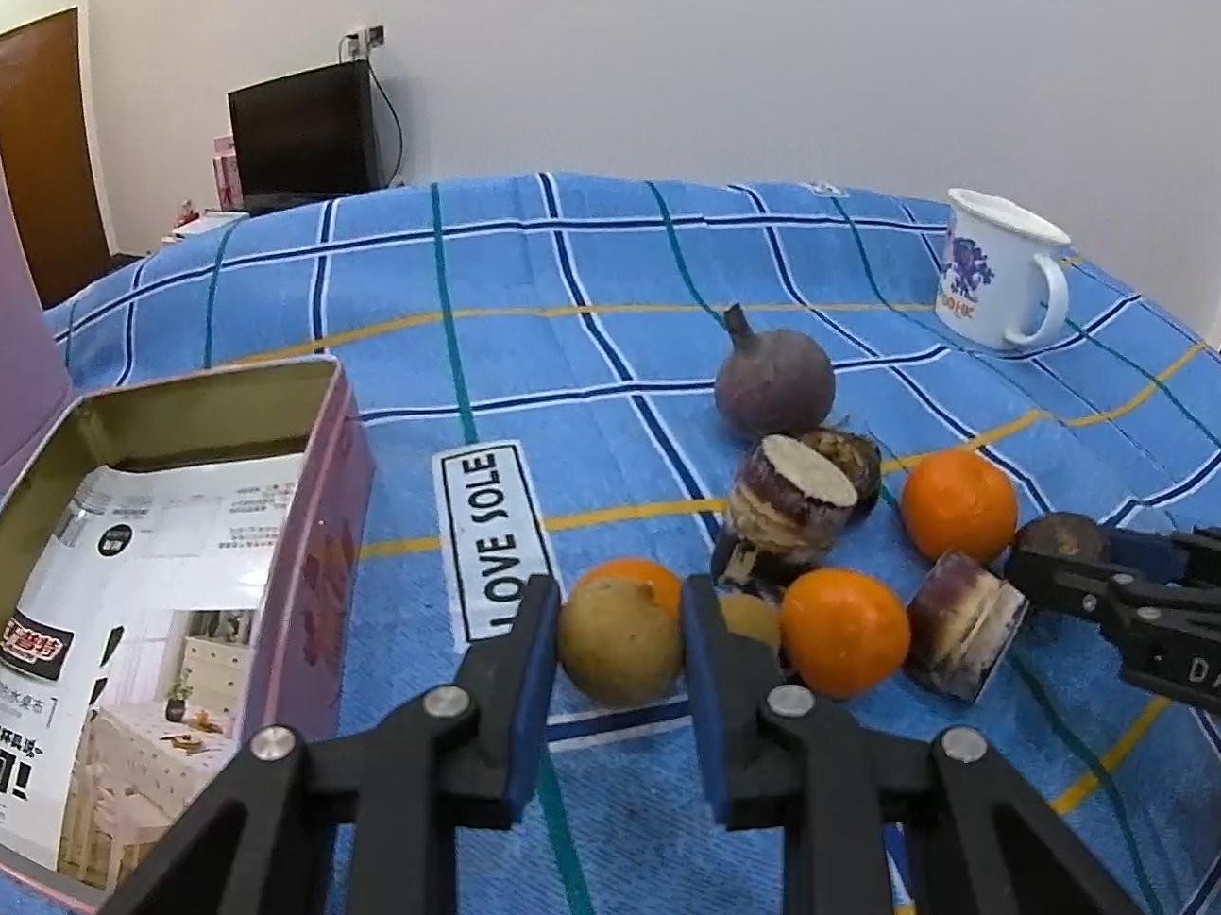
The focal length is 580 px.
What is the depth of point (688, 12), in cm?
104.6
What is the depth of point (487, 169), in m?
1.482
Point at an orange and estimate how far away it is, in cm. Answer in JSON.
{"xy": [842, 620], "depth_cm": 14.1}
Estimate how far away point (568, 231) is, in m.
0.361
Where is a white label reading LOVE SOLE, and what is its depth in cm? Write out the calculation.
Pixel: (485, 498)
Edges: (442, 551), (546, 536)
Size in the image = sqrt((546 - 442)^2 + (551 - 536)^2) = 105 px
Actual size ≈ 3.7 cm
Depth = focal length * actual size / size in the image = 580 * 3.7 / 105 = 20.4 cm
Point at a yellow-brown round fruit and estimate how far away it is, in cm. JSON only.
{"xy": [617, 637], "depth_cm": 10.3}
